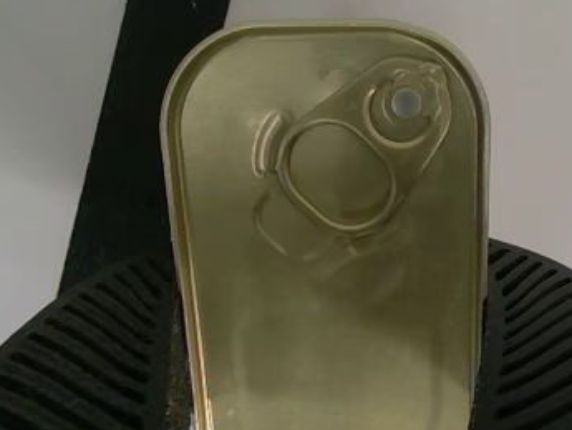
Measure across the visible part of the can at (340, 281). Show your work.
Real span: about 4.9 cm
Edge pixels: (179, 281), (483, 281)
Apparent span = 483 - 179 = 304 px
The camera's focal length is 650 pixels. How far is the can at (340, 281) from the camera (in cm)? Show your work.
Depth = focal length * real span / apparent span = 650 * 4.9 / 304 = 10.5 cm
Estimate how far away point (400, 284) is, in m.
0.106
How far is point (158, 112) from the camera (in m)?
0.168
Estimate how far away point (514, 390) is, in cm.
8.6
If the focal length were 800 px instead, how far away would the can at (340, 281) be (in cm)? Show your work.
Depth = focal length * real span / apparent span = 800 * 4.9 / 304 = 12.9 cm
